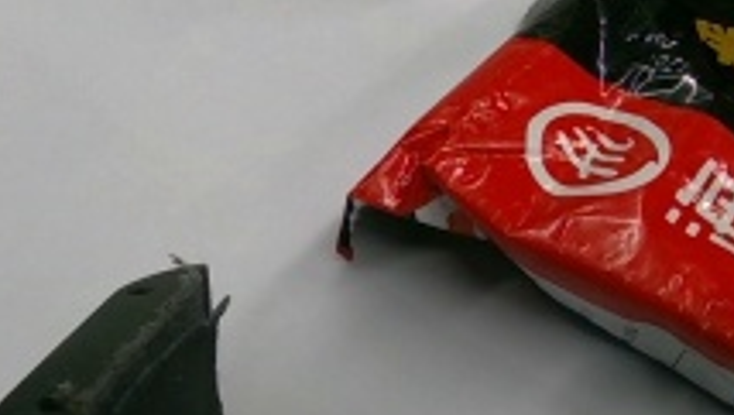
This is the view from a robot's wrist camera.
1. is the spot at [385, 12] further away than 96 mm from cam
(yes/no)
yes
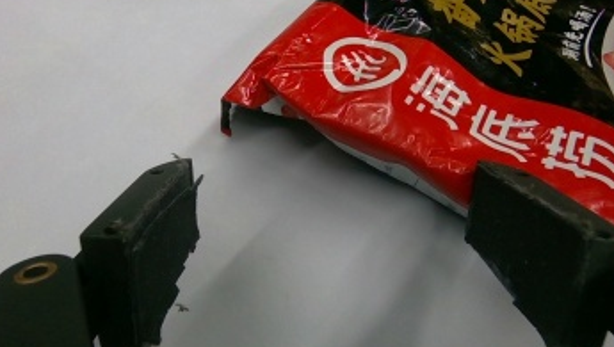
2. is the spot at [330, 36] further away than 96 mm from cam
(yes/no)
yes
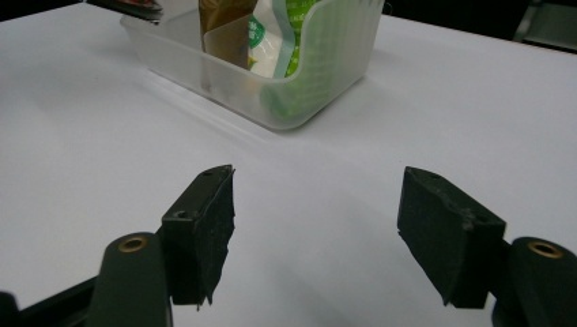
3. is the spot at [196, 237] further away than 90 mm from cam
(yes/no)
no
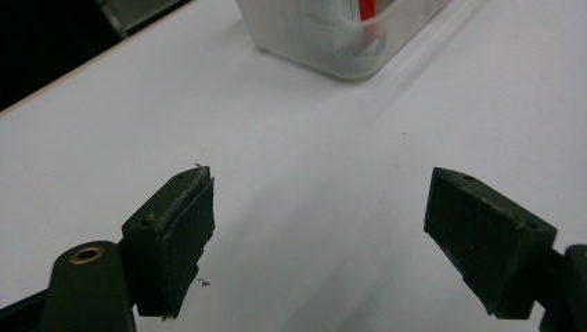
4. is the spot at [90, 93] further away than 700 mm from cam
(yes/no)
no
